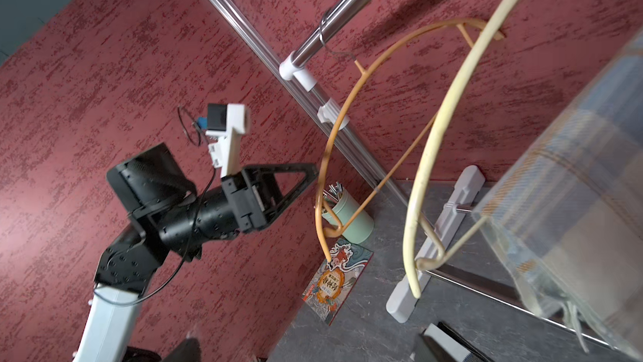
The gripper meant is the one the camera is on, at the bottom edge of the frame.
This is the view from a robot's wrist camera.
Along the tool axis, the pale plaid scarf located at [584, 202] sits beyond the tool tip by thirteen centimetres.
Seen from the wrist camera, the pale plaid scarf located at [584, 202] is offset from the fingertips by twenty-three centimetres to the right.
